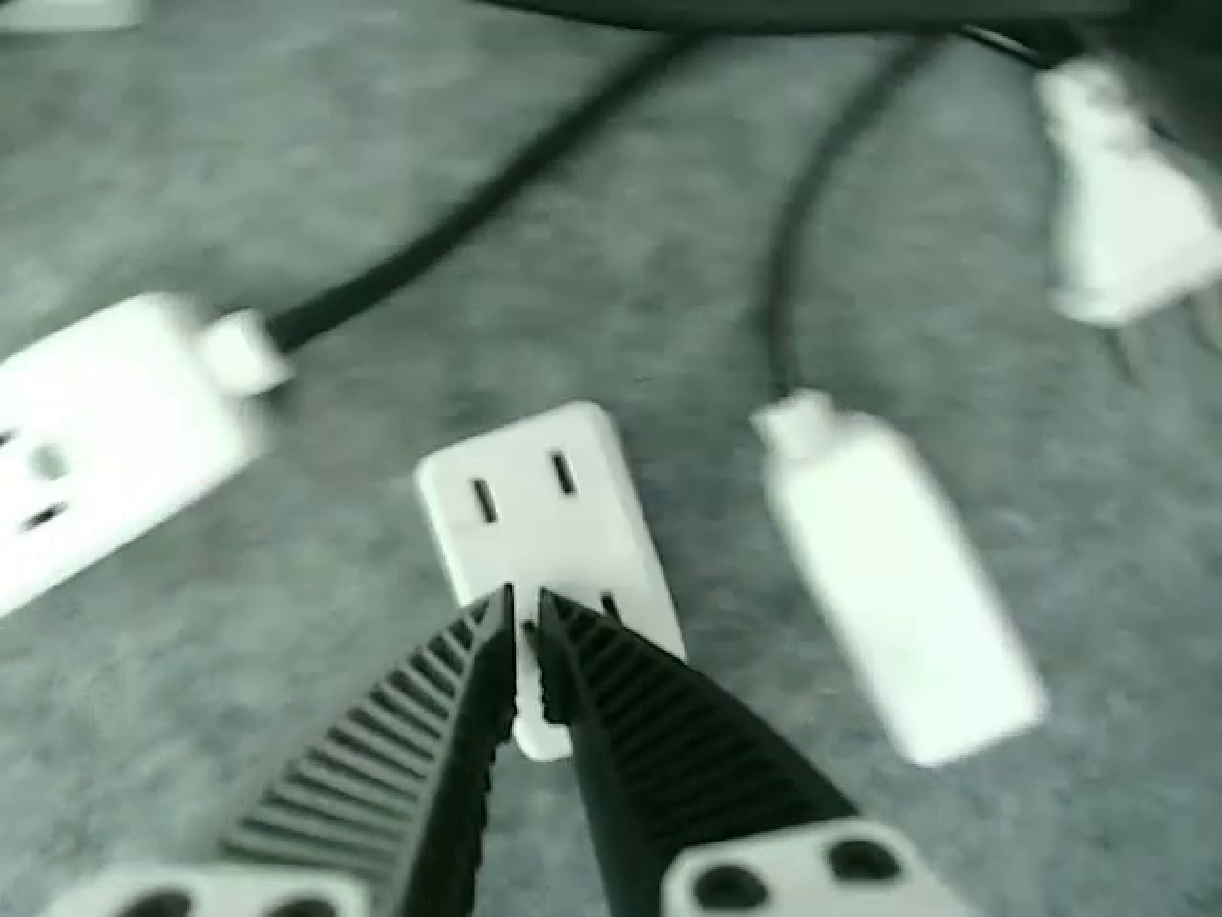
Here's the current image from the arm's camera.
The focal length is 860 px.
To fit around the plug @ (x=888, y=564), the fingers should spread 0.022 m.
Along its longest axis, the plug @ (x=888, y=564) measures 0.056 m.
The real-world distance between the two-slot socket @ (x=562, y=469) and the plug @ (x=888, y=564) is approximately 0.048 m.
